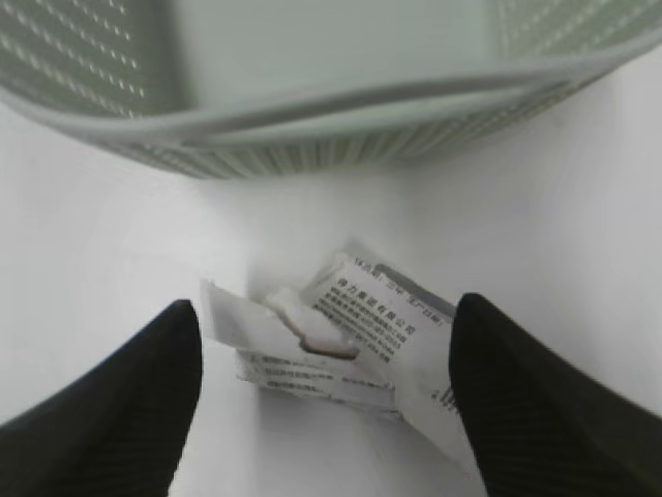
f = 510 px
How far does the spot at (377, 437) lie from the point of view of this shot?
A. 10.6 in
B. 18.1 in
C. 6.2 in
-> C
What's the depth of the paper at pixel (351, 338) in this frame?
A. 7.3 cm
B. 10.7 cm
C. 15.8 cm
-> C
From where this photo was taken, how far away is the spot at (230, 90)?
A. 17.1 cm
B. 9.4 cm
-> A
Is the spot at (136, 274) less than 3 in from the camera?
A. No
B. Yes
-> A
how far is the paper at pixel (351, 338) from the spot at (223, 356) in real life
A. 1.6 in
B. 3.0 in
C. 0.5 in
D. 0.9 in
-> A
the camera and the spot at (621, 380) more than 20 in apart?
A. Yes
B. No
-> B
